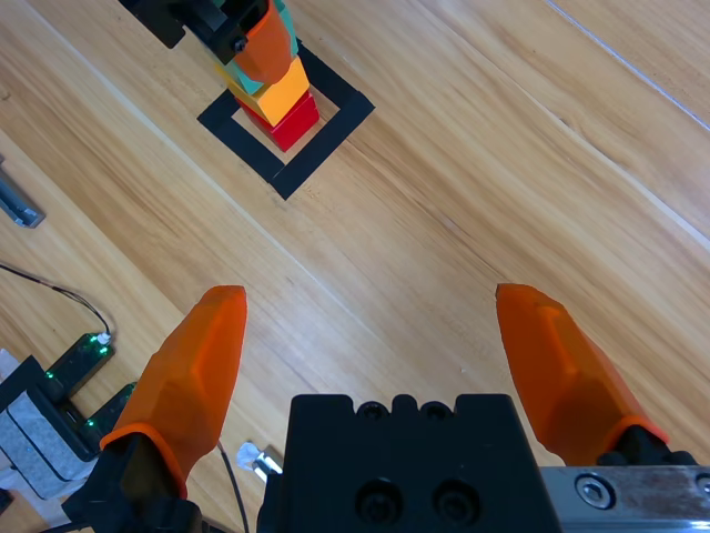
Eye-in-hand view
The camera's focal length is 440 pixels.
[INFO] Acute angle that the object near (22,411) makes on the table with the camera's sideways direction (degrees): 42
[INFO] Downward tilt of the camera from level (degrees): 83
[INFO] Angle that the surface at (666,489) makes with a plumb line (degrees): 38
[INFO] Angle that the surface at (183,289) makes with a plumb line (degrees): 90
